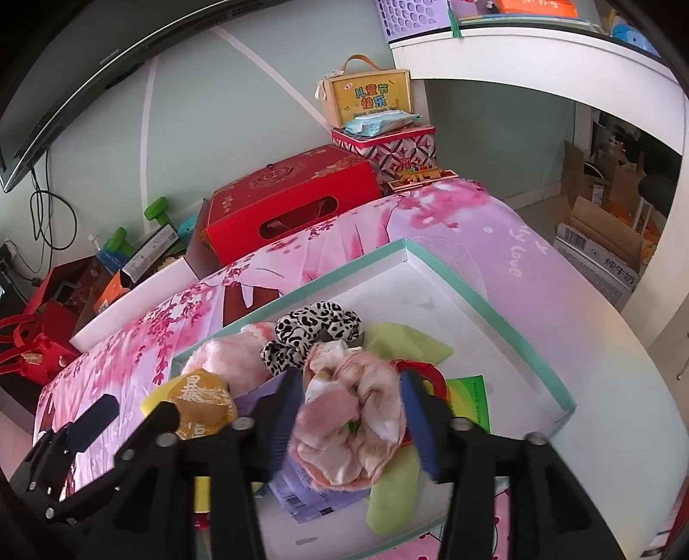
**From the camera's point of view, which is nearer: point column 430, row 498 or point column 515, row 361?**
point column 430, row 498

**Distance of point column 322, row 101 from the lens?**
50.3 cm

**Depth reading at point column 390, row 521?**
11.9 cm

**Judging from the image, how far is point column 430, row 498 from point column 392, row 452?**
5.7 cm

**From where this photo was taken, how far away is point column 392, row 452?**
12.5 cm

